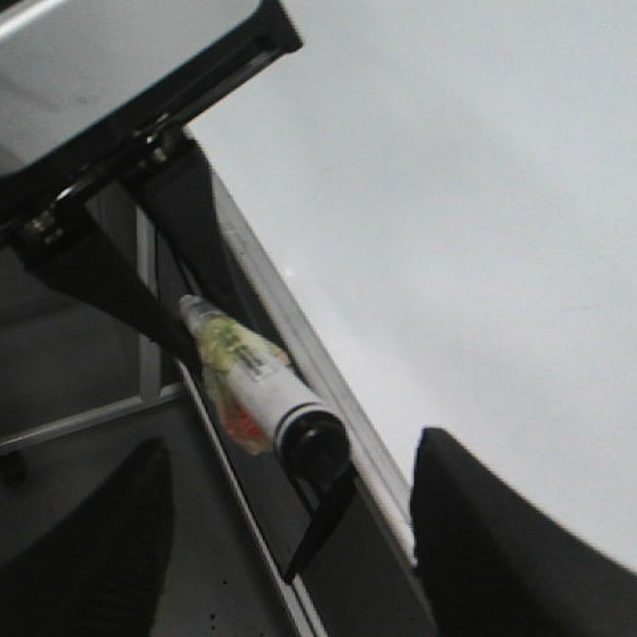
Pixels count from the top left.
Fingertips to the whiteboard at pixel (503, 199), what's the distance? Reply in plain English.
Around 11.2 in, I'd say.
For the next grasp on the marker at pixel (254, 377), shift left or shift right? Reply in plain English.
Confirmed: left.
From the fingertips, how far forward (along the gripper axis) is the marker at pixel (254, 377)? Reply in plain English.
Looks like 1.4 in.
